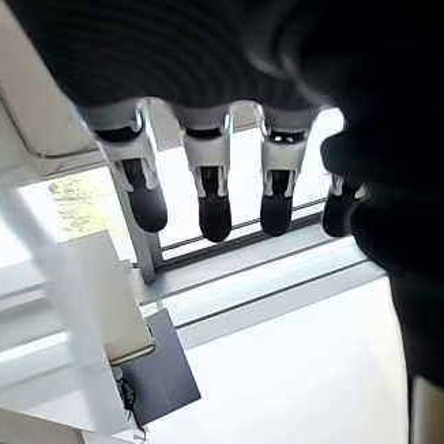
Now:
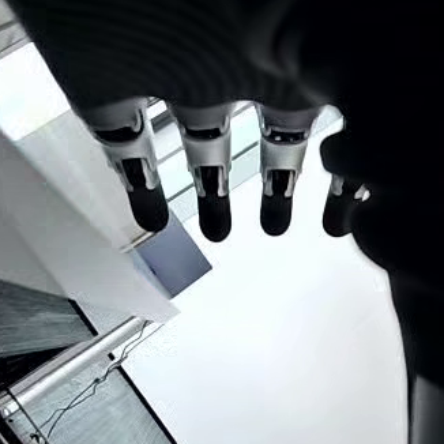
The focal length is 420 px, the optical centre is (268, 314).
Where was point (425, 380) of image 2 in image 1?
on the gripper
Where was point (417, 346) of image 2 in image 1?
on the gripper
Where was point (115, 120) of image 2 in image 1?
on the gripper
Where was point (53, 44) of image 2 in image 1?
on the gripper
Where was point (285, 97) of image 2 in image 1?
on the gripper
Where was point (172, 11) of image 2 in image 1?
on the gripper
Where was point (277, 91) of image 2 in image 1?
on the gripper
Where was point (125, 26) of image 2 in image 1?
on the gripper
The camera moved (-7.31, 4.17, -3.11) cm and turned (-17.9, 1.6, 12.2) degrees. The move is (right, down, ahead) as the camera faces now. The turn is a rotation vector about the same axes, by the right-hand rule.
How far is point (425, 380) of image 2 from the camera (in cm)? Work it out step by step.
Match in image 1: it moves with the camera, so can't triangulate
Depth by eye ~ 8.7 cm
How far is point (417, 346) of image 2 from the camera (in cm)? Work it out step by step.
Match in image 1: it moves with the camera, so can't triangulate
Depth by eye ~ 8.4 cm
